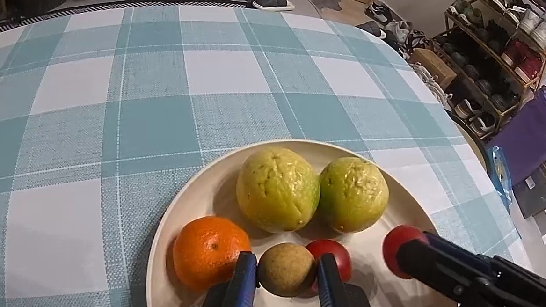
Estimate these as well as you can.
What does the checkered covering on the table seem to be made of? It seems to be made of woven fabric.
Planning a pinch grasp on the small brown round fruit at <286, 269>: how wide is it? roughly 0.023 metres
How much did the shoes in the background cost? I can't tell from the photo what the shoes cost.
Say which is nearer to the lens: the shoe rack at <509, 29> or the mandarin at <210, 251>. the mandarin
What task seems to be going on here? Picking up or placing fruit on a plate
